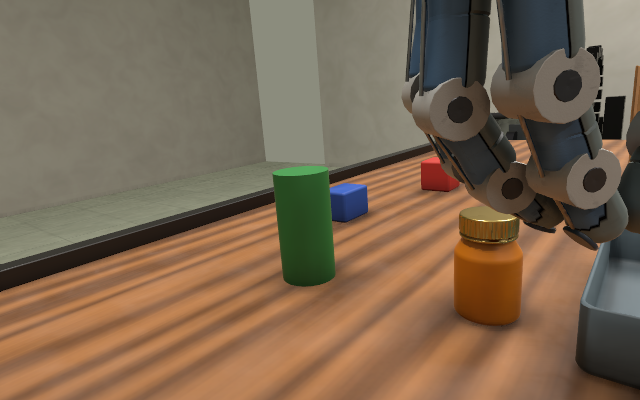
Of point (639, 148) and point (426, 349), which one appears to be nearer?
point (639, 148)

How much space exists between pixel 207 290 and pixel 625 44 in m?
4.98

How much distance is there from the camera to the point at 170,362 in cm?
31.4

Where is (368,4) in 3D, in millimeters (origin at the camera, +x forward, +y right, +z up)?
(5563, 674, 2715)

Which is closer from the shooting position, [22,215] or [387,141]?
[22,215]

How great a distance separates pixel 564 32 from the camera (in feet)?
0.46

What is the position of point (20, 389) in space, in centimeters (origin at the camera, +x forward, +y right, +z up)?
(29.5, -22.1, -14.0)

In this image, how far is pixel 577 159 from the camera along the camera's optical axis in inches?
6.10

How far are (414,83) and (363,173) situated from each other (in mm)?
845

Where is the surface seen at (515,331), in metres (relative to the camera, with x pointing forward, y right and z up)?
(0.320, 0.156, -0.105)

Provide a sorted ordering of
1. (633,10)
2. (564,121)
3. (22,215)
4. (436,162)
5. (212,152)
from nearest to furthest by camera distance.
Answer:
(564,121) < (436,162) < (633,10) < (22,215) < (212,152)

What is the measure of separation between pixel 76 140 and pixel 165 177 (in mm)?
1353

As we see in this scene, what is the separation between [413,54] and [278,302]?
27.2cm

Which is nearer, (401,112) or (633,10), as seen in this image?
(633,10)

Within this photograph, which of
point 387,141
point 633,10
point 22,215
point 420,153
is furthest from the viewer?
point 387,141

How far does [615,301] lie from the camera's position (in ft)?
1.14

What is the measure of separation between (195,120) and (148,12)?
167.7cm

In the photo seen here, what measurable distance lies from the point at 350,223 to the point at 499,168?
453 mm

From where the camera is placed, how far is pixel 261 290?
16.75 inches

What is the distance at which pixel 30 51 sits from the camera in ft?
15.74

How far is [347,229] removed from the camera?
605mm

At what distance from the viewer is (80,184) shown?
210.90 inches

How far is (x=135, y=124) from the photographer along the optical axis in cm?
584.9
